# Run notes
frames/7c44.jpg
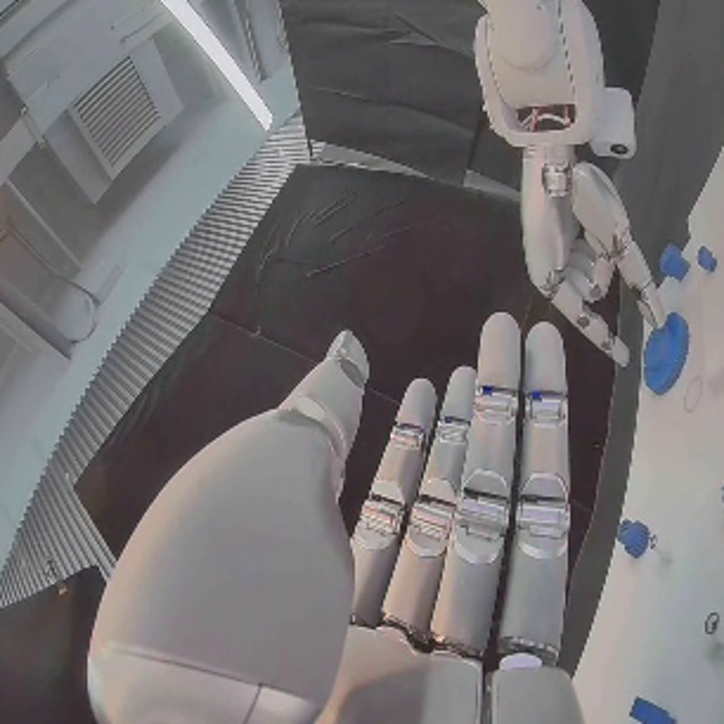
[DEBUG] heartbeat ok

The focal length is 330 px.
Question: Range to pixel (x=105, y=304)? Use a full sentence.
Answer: Judging by eye, pixel (x=105, y=304) is 133.0 cm from the camera.

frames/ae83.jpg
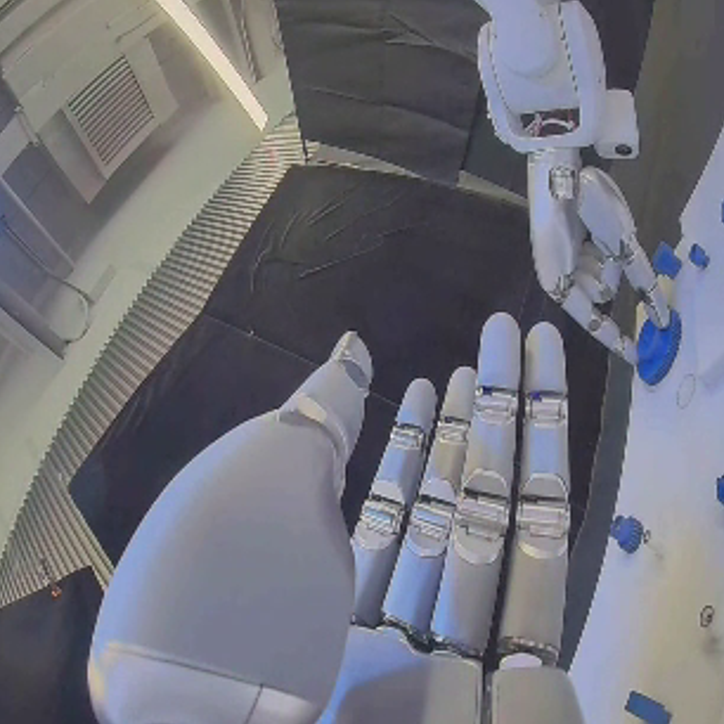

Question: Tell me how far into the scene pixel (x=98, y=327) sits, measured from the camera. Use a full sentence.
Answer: Pixel (x=98, y=327) has a depth from the camera of 122.6 cm.

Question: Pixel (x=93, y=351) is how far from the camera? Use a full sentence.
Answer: The image puts pixel (x=93, y=351) at a depth of 116.1 cm.

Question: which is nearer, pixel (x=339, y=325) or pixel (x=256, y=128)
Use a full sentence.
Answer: Weighing pixel (x=339, y=325) against pixel (x=256, y=128) for camera distance, the nearer is pixel (x=339, y=325).

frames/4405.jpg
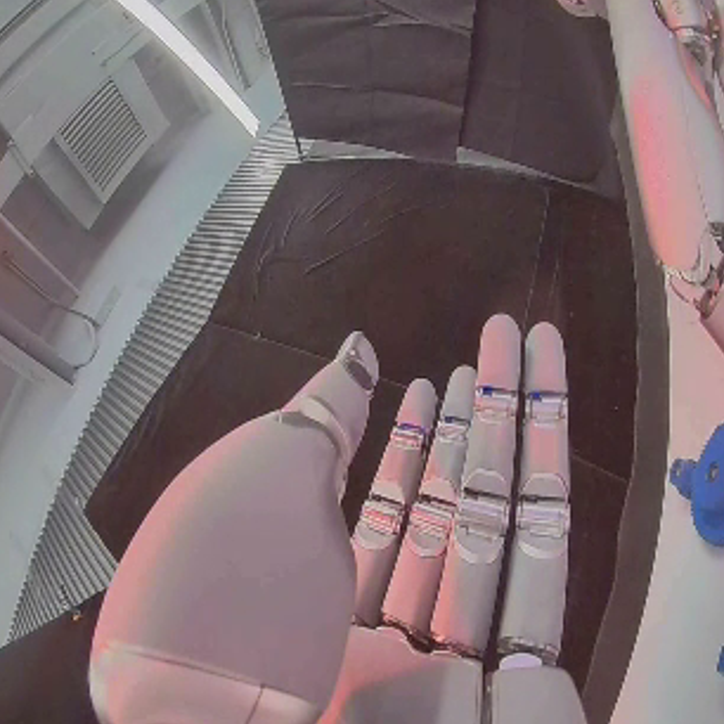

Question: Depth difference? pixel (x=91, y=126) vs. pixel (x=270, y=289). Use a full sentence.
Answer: Pixel (x=91, y=126) is farther from the camera than pixel (x=270, y=289) by 21.4 cm.

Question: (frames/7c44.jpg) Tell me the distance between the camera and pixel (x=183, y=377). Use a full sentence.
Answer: Looking through the camera, pixel (x=183, y=377) is about 97.8 cm away.

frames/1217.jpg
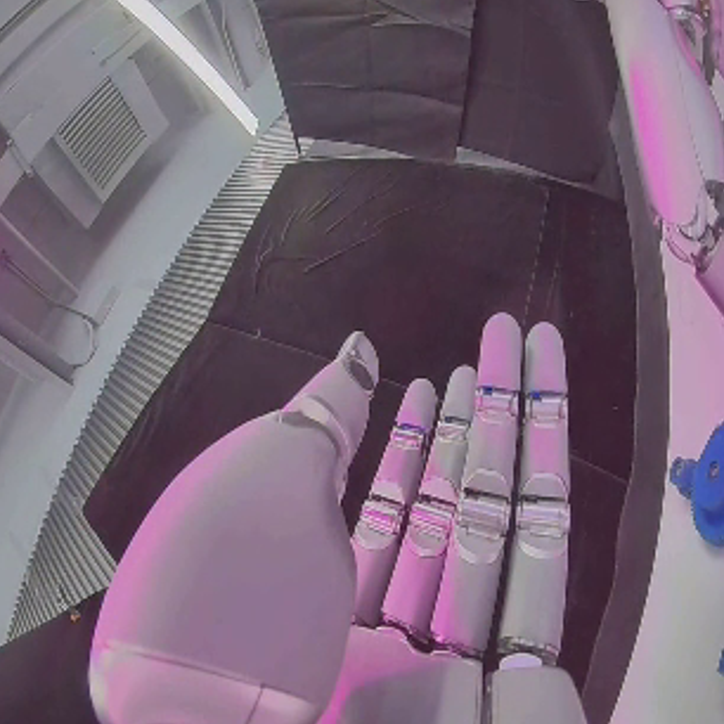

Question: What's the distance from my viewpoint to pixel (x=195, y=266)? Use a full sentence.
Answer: The distance from the camera to pixel (x=195, y=266) comes out to 130.3 cm.

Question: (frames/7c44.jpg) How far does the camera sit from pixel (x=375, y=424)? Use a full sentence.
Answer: Seen from the camera, pixel (x=375, y=424) lies at a depth of 82.0 cm.

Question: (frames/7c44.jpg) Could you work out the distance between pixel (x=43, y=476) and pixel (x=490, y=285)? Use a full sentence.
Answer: distance from pixel (x=43, y=476) to pixel (x=490, y=285) is roughly 186.6 cm

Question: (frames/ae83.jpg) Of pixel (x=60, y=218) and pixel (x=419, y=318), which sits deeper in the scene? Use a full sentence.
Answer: Of pixel (x=60, y=218) and pixel (x=419, y=318), the one farther from the camera is pixel (x=60, y=218).

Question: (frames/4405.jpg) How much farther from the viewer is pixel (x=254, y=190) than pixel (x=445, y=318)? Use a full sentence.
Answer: How much farther pixel (x=254, y=190) is than pixel (x=445, y=318) from the camera: 56.3 cm.

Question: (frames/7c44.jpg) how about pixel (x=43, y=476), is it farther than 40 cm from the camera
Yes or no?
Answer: Yes

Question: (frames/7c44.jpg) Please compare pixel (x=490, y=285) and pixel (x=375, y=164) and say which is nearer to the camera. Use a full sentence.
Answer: From the camera's viewpoint, the closer of pixel (x=490, y=285) and pixel (x=375, y=164) is pixel (x=490, y=285).

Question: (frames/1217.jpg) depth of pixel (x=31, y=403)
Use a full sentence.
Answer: The distance between the lens and pixel (x=31, y=403) is 120.2 cm.

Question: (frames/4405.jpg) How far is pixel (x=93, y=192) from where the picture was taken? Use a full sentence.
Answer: Pixel (x=93, y=192) lies at roughly 146.0 cm from the camera.

